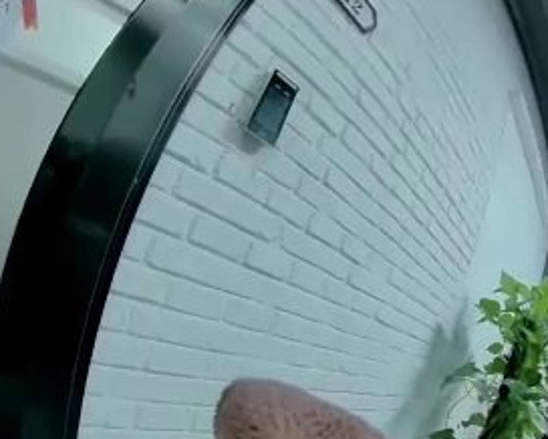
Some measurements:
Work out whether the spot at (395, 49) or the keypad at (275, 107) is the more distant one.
The spot at (395, 49), by depth.
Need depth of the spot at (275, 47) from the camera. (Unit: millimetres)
Close to 678 mm.
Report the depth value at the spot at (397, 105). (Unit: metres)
Roughly 0.918 m from the viewpoint.
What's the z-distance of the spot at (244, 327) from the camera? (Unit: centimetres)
I'd say 62.6 cm.
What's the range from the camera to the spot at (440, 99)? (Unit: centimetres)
I'd estimate 106.8 cm.
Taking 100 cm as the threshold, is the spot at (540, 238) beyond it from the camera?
Yes.
